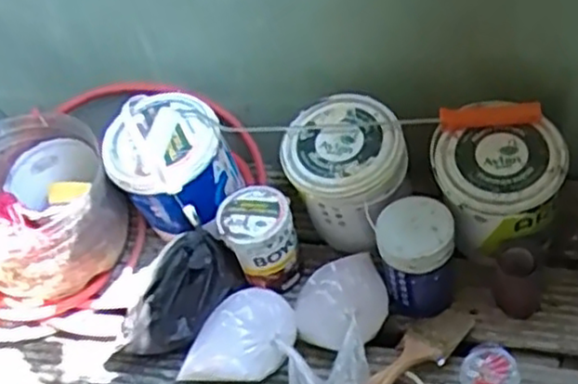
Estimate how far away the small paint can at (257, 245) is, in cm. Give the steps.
Edges: (258, 185), (259, 286)
Real span ~ 15.8 cm
Span in the image = sqrt((259 - 258)**2 + (286 - 185)**2) = 101 px
Focal length ~ 710 px
Depth = focal length * real span / span in the image = 710 * 15.8 / 101 = 111.1 cm
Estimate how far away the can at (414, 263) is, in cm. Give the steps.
Edges: (415, 195), (415, 317)
Real span ~ 18.1 cm
Span in the image = 317 - 195 = 122 px
Depth = focal length * real span / span in the image = 710 * 18.1 / 122 = 105.3 cm
